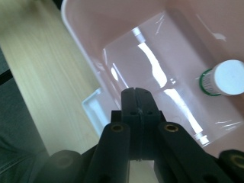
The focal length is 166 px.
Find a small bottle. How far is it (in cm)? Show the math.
Pixel: (230, 76)
Edges: (225, 61), (226, 94)
Span in pixels = sqrt((226 - 225)**2 + (94 - 61)**2) = 33 px
Real span ~ 3.8 cm
Distance from the camera = focal length * real span / span in pixels = 166 * 3.8 / 33 = 19.1 cm
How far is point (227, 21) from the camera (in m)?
0.21
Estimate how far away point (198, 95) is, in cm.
24.2
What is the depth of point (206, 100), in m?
0.24
